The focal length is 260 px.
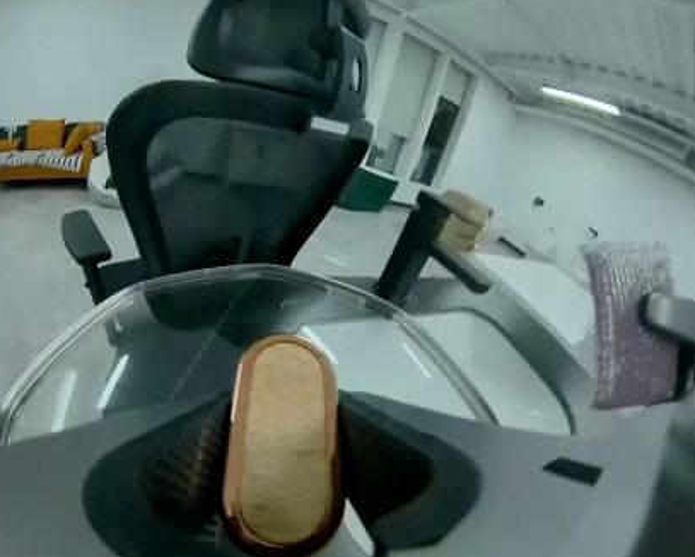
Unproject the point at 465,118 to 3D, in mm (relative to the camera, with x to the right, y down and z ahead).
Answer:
(2001, -2494, 3728)

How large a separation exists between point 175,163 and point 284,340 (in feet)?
0.833

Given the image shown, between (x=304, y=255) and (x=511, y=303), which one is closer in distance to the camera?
(x=511, y=303)

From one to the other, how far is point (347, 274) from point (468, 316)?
147.0 centimetres

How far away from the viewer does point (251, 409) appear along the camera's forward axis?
0.080 meters

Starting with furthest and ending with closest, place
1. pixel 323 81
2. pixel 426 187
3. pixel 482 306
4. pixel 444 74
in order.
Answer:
pixel 426 187 → pixel 444 74 → pixel 482 306 → pixel 323 81

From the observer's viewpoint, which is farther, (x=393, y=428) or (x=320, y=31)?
(x=320, y=31)

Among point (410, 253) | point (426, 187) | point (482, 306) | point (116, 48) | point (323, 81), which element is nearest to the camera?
point (323, 81)

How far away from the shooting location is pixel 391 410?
0.259 feet

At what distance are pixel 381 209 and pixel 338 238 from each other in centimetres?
133.4

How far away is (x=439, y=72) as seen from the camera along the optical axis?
3171 mm

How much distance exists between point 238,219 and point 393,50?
3.789 meters

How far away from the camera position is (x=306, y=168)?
0.432 metres

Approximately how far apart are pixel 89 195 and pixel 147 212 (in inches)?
103.69

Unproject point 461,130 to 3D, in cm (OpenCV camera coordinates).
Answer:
(194.3, -232.4, 381.9)

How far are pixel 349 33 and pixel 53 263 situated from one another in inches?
74.91

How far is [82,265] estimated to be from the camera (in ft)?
1.138

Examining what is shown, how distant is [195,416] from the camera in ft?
0.211

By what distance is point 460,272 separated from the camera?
0.332 metres

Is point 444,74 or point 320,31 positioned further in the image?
point 444,74

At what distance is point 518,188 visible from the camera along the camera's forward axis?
4.659 metres

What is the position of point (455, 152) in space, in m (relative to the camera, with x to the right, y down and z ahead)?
(1.850, -2.026, 4.026)

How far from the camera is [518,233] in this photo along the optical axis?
15.058 feet
